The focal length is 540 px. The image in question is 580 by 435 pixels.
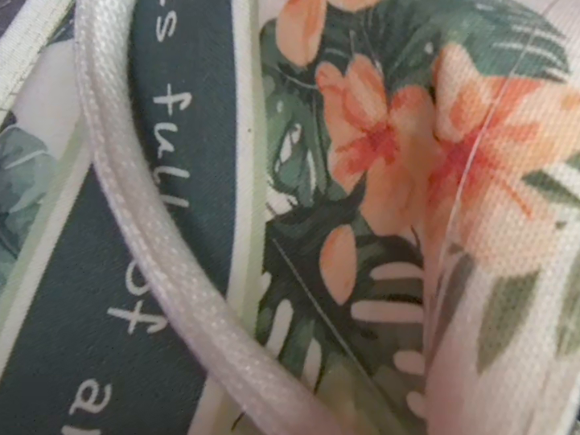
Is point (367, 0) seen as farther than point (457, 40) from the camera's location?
Yes

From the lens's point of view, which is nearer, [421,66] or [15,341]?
[421,66]

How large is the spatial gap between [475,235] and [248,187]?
0.08m

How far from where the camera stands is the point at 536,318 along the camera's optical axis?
0.219 feet

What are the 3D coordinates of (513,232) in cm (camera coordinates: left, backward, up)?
(-3.2, -7.3, -0.2)

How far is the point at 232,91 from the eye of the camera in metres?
0.16

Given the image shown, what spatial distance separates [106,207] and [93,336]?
0.04m

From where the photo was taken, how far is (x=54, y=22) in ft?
0.86

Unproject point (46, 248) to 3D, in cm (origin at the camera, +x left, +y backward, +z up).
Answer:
(7.1, -19.8, -0.8)

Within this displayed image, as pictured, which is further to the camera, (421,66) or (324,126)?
(324,126)

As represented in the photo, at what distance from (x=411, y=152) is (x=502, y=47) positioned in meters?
0.03

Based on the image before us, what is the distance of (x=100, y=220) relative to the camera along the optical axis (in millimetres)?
188

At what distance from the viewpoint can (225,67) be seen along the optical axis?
6.24 inches

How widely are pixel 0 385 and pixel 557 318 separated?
0.550ft

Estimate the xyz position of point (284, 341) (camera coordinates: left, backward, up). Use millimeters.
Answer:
(0, -131, -26)

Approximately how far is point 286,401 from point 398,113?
0.06 m

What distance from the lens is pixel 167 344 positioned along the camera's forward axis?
15.6 cm

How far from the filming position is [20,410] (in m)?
0.18

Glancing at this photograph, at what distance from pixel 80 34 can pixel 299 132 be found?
0.09 meters

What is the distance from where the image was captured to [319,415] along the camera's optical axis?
4.63 inches

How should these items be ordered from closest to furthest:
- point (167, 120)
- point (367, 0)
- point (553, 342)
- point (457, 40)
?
point (553, 342) → point (457, 40) → point (367, 0) → point (167, 120)

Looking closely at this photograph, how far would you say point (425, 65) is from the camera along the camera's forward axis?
103 millimetres

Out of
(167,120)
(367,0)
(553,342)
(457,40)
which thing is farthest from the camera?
(167,120)
